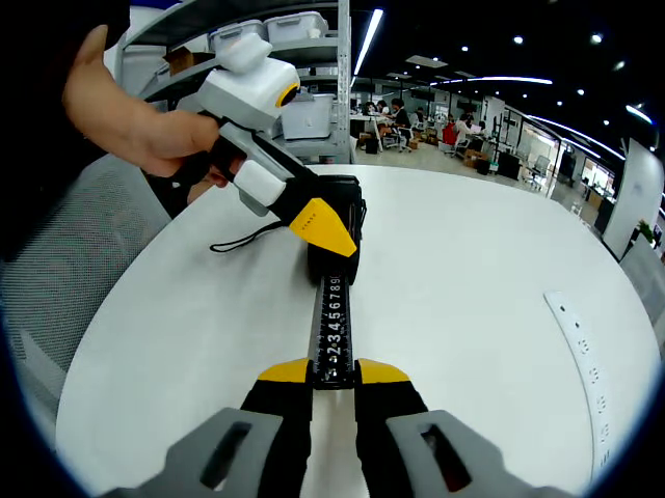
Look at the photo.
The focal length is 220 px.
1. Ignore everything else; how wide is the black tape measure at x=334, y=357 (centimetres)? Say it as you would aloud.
two centimetres
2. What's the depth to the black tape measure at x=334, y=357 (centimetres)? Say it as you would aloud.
twelve centimetres
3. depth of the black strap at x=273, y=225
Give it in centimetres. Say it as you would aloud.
twenty-eight centimetres
